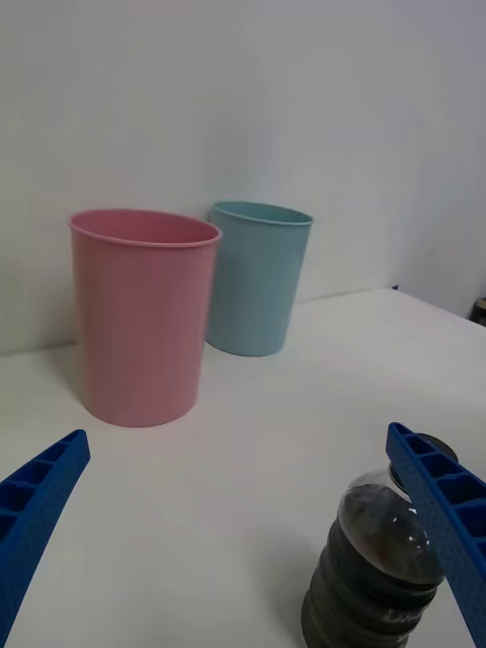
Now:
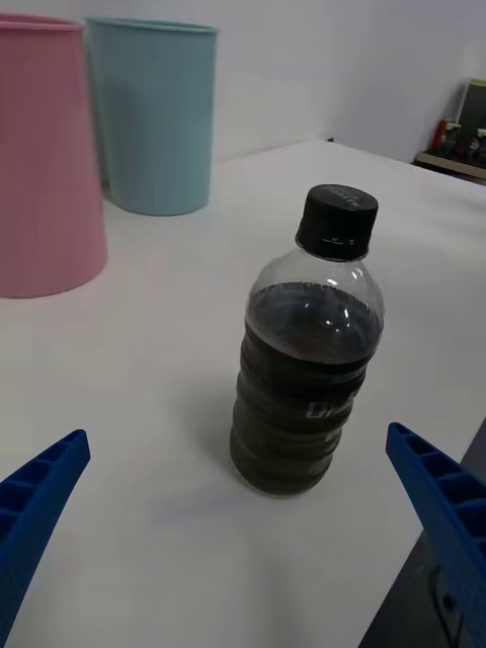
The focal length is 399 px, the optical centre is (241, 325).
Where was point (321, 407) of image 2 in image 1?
[398, 614]
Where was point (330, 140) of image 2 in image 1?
[394, 288]
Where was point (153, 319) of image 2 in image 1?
[234, 465]
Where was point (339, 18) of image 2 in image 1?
[410, 197]
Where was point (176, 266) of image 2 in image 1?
[255, 412]
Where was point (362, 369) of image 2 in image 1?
[437, 585]
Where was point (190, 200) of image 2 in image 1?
[270, 346]
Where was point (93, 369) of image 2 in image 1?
[182, 510]
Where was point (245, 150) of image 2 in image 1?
[318, 295]
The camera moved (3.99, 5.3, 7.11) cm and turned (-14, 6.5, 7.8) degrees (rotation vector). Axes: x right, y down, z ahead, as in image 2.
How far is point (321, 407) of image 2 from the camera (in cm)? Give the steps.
Match in image 1: (398, 614)
Lens distortion: small
Without the rotation = (398, 614) rotated by (14, -6.5, -7.8) degrees = (358, 462)
Disparity in y = 462 - 407 = 55 px
Pixels from centre = 462 - 325 = 137 px
Depth = (focal length · move down - pixels from centre · move ahead) / disparity = (399 · 5.3 - 137 · 7.11) / 55 = (2114.7 - 974.07) / 55 = 1140.63 / 55 = 20.7 cm
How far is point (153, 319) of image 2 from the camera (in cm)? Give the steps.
Match in image 1: (234, 465)
Lens distortion: small
Without the rotation = (234, 465) rotated by (14, -6.5, -7.8) degrees = (202, 366)
Disparity in x = 202 - 153 = 49 px
Pixels from centre = 202 - 241 = -39 px
Depth = (focal length · move right - pixels from centre · move ahead) / disparity = (399 · 3.99 - (-39) · 7.11) / 49 = (1592.01 - (-277.29)) / 49 = 1869.3 / 49 = 38.1 cm
